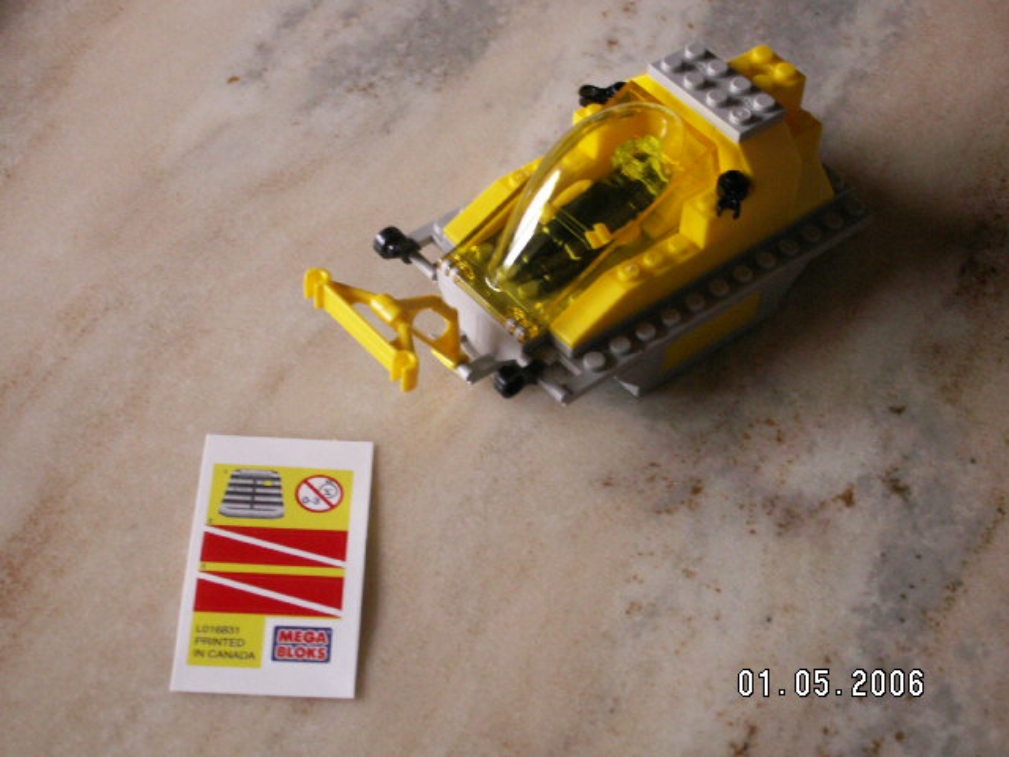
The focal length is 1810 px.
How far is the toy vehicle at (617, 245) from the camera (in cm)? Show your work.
Opposite edges: (379, 362), (804, 76)
Real span ≈ 12.6 cm
Span in the image = √((804 - 379)² + (362 - 76)²) = 512 px
Depth = focal length × real span / span in the image = 1810 × 12.6 / 512 = 44.5 cm
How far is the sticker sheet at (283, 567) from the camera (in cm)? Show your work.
Opposite edges: (271, 437), (271, 696)
Real span ≈ 5.9 cm
Span in the image = 696 - 437 = 259 px
Depth = focal length × real span / span in the image = 1810 × 5.9 / 259 = 41.2 cm
